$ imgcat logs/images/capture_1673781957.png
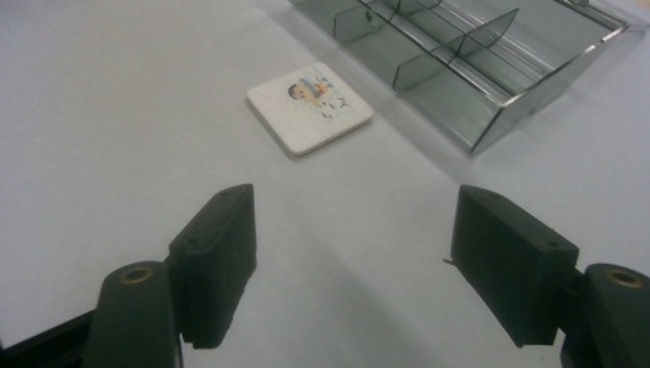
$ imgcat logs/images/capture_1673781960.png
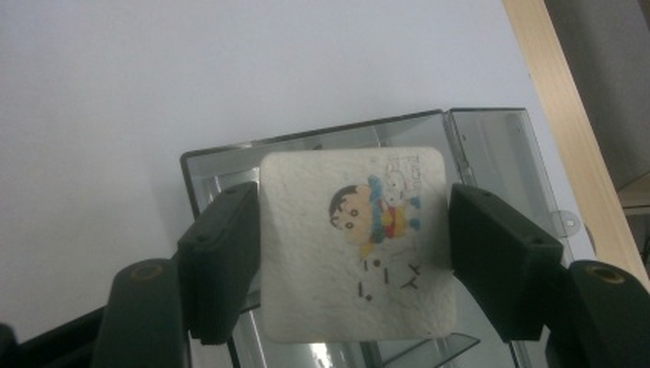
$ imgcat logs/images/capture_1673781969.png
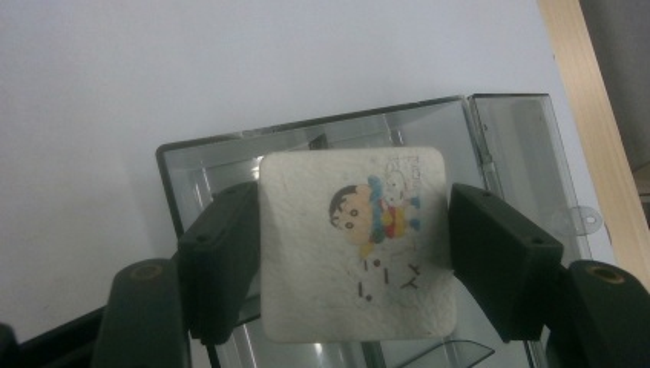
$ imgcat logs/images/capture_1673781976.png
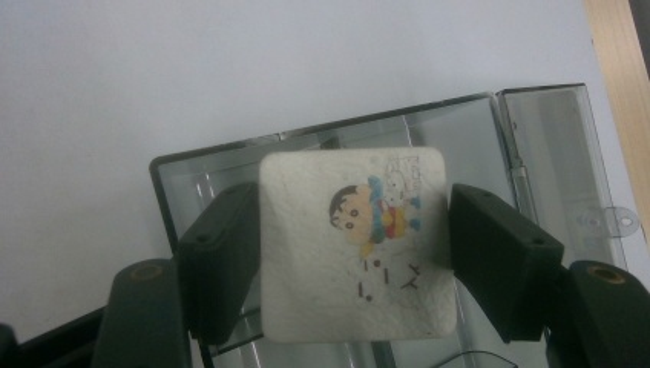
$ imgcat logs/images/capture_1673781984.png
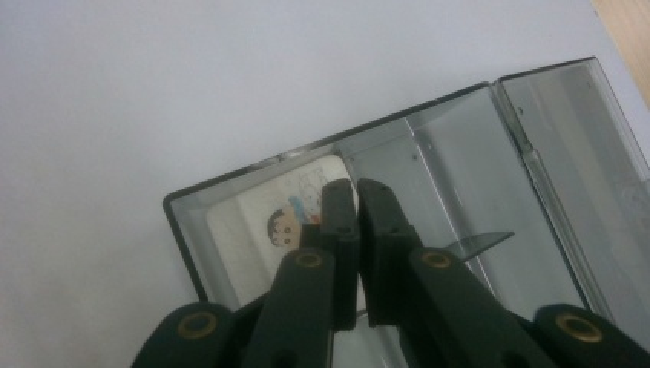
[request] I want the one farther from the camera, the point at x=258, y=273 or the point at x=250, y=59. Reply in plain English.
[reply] As for the point at x=258, y=273 and the point at x=250, y=59, the farther away is the point at x=250, y=59.
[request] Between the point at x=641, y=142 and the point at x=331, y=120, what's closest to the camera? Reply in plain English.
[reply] When the point at x=641, y=142 and the point at x=331, y=120 are compared by distance to the camera, the closer is the point at x=331, y=120.
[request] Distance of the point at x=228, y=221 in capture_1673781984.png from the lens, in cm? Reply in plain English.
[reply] The distance from the camera to the point at x=228, y=221 in capture_1673781984.png comes out to 12.5 cm.
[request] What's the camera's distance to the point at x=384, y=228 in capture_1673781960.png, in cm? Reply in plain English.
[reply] In camera coordinates, the point at x=384, y=228 in capture_1673781960.png has a depth of 8.6 cm.
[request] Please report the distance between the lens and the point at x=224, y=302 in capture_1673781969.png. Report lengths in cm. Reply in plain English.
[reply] The estimated depth of the point at x=224, y=302 in capture_1673781969.png from the camera is 6.7 cm.
